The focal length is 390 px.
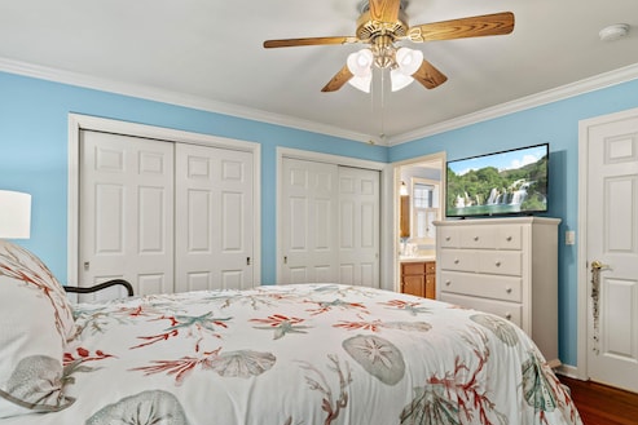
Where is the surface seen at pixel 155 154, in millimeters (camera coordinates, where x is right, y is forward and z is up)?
(-1448, 3516, 510)

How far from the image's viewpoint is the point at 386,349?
1.17 m

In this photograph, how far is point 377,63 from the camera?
219cm

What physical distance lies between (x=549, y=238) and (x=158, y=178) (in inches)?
135

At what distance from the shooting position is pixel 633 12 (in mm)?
2204

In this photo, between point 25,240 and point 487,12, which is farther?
point 25,240

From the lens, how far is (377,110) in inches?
154

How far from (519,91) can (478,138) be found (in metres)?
0.68

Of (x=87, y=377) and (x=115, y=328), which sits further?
(x=115, y=328)

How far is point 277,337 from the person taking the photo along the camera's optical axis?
122 cm

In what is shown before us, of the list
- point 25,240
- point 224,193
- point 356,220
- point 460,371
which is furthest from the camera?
point 356,220

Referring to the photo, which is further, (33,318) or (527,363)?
(527,363)

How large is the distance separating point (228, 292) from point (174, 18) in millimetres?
1638

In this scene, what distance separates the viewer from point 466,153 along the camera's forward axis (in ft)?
13.3

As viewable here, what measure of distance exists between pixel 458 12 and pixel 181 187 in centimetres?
265

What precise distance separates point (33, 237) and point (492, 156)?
3913 mm

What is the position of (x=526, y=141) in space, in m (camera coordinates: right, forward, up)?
(1.92, 3.55, 0.65)

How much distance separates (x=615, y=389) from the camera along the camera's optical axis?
2830 millimetres

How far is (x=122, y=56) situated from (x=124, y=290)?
187 centimetres

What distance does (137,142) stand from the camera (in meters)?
3.45

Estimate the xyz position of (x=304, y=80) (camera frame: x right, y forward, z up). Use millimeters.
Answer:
(-110, 3178, 1056)

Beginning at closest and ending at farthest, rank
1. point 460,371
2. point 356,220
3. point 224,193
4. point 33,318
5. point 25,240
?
1. point 33,318
2. point 460,371
3. point 25,240
4. point 224,193
5. point 356,220

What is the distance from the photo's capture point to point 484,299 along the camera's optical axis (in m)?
3.28
